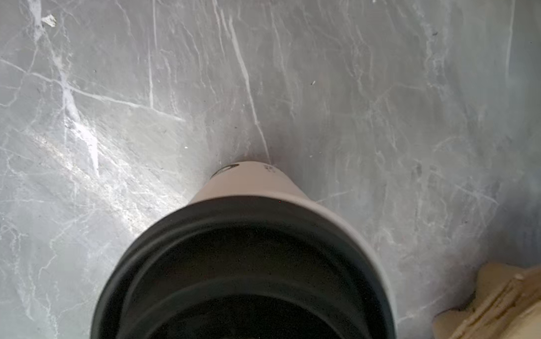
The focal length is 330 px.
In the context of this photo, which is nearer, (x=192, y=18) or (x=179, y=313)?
(x=179, y=313)

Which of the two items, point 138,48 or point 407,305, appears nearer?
point 138,48

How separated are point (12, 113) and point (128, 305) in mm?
170

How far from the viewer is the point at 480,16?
0.200 metres

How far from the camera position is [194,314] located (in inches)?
2.99

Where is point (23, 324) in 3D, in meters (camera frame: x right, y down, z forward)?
(-0.171, 0.099, 0.215)

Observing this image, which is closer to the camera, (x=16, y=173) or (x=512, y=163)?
(x=16, y=173)

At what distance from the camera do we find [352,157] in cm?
21.0

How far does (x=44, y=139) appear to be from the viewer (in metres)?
0.192

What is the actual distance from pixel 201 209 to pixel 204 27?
0.135 meters

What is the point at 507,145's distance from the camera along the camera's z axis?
0.217 metres

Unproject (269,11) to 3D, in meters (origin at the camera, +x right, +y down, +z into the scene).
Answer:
(-0.002, -0.083, 0.189)

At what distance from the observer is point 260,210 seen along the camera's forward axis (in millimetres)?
85

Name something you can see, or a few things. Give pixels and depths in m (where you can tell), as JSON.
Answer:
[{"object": "black lid", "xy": [243, 274], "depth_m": 0.074}, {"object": "white cup", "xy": [253, 186]}]

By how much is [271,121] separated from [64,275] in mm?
165

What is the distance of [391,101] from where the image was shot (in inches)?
8.08

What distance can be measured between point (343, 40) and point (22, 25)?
7.21 inches

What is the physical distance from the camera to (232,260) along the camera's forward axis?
7.8 cm
